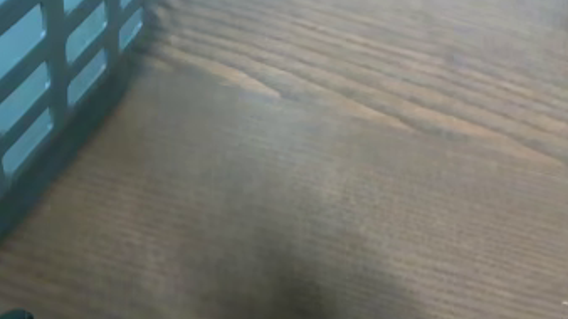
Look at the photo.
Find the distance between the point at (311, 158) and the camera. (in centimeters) about 27.1cm
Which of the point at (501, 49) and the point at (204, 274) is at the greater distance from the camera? the point at (501, 49)
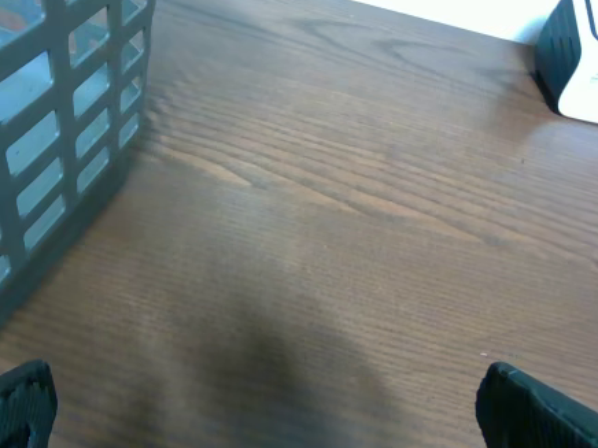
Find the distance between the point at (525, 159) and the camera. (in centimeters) about 38.4cm
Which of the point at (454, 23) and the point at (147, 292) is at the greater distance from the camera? the point at (454, 23)
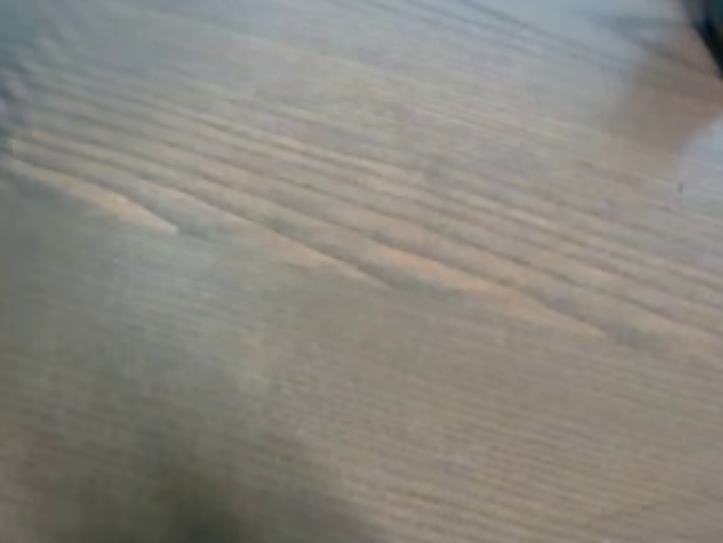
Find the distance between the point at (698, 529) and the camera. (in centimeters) about 27.2cm
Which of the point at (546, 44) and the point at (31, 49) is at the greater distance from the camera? the point at (546, 44)
